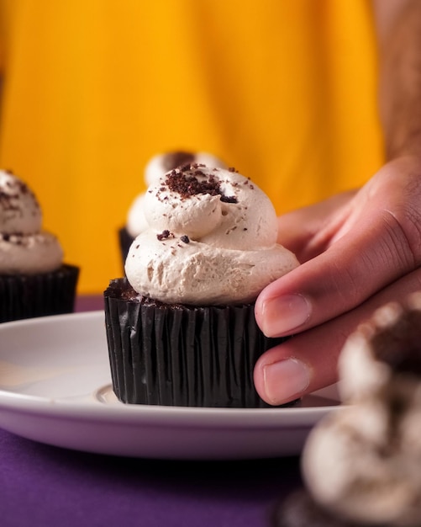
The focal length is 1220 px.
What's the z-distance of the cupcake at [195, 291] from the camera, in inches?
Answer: Around 15.2 in.
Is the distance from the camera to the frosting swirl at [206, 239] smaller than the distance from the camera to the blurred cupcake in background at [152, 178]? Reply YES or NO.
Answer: YES.
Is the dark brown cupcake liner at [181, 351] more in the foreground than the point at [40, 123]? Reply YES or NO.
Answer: YES.
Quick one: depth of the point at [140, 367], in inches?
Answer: Around 15.9 in.
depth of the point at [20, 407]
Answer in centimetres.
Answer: Around 33.3 cm.
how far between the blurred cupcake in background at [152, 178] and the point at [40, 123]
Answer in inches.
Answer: Around 10.1 in.
